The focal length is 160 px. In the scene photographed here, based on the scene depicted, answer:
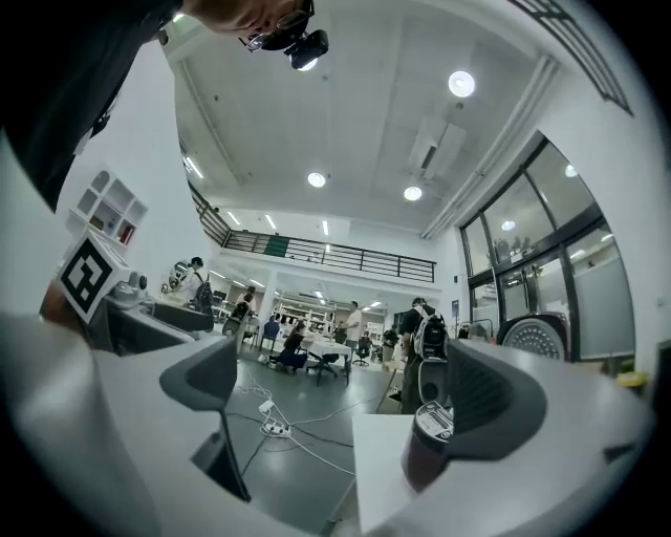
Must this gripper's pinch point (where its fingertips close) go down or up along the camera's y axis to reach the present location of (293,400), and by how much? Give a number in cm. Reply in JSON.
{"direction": "down", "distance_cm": 179.8}

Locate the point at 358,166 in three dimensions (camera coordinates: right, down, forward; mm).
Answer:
(658, -3004, 4348)

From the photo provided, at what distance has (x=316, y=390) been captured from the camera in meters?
2.17

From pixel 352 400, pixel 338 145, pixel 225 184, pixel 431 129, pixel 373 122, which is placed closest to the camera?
pixel 352 400

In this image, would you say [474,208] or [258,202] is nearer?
[474,208]

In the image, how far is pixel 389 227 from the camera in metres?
5.50

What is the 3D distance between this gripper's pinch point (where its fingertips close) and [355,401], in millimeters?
2810

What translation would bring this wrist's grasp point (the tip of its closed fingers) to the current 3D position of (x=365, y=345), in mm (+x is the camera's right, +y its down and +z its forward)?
(1079, 2965, 5325)

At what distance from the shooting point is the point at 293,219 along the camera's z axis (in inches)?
247.76

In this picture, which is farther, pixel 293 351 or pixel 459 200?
pixel 459 200

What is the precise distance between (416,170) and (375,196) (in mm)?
1729

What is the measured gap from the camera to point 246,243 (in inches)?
200.66

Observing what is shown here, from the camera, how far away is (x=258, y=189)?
18.247 ft

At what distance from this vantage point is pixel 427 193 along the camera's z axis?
445.7 cm

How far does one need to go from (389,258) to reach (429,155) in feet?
10.53

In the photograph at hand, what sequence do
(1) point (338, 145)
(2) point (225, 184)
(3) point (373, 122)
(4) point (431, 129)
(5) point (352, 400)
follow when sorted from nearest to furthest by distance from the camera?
(5) point (352, 400) < (4) point (431, 129) < (3) point (373, 122) < (1) point (338, 145) < (2) point (225, 184)

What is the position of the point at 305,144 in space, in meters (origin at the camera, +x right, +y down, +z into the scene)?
(-0.892, -3.474, 3.868)

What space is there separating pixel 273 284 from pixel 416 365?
424.1 cm

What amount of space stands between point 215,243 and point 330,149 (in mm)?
4834

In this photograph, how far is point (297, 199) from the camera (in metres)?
5.59

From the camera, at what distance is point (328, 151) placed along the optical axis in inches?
158.75

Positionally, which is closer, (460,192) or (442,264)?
(460,192)

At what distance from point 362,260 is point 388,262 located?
0.89 meters

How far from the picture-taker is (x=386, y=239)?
5.39m

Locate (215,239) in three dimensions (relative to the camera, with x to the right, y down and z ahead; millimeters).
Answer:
(-4200, -860, 4658)

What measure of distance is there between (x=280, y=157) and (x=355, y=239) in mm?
3706

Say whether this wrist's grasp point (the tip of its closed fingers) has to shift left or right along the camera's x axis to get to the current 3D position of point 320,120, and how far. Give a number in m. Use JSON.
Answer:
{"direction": "left", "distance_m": 0.409}
